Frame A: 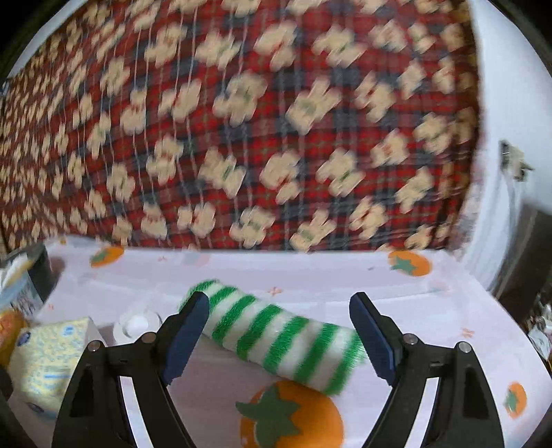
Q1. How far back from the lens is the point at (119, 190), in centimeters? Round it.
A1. approx. 30 cm

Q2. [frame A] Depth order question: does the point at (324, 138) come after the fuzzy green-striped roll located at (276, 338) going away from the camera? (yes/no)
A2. yes

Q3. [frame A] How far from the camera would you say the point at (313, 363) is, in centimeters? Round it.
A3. approx. 15 cm

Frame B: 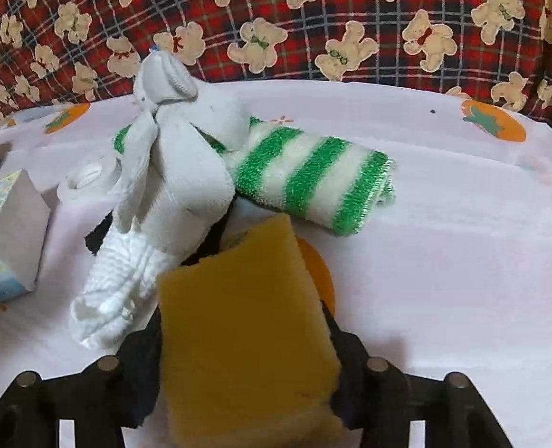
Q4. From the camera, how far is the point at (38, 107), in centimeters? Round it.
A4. approx. 39 cm

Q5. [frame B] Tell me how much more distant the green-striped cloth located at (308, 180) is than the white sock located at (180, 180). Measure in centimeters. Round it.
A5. approx. 2 cm

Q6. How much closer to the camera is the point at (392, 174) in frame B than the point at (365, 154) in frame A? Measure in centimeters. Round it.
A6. 10 cm

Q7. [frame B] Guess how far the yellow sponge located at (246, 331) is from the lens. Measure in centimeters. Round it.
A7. approx. 9 cm

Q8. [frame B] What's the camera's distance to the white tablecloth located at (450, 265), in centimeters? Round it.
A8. approx. 15 cm

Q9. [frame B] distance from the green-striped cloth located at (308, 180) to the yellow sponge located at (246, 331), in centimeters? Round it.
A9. approx. 9 cm

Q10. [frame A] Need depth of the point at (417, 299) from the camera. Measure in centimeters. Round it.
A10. approx. 25 cm

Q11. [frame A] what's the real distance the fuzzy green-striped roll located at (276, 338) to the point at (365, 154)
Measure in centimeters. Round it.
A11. approx. 29 cm

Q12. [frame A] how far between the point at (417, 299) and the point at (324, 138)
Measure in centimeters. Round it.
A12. approx. 27 cm

